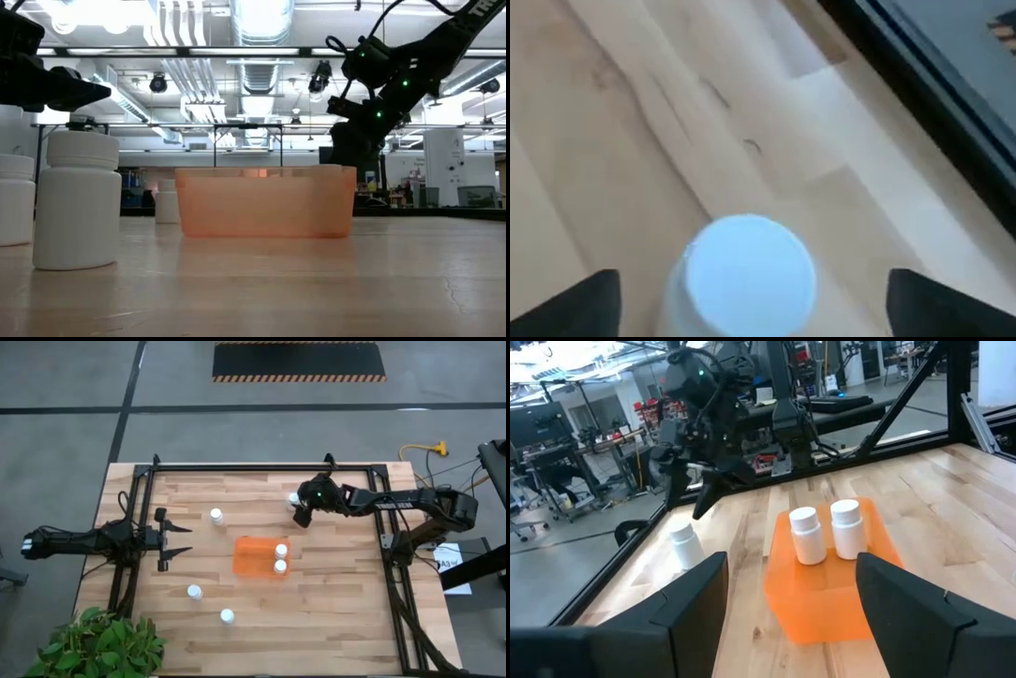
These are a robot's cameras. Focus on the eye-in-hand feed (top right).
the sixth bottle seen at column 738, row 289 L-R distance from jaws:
0.6 centimeters left
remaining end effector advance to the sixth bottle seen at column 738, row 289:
1.6 centimeters
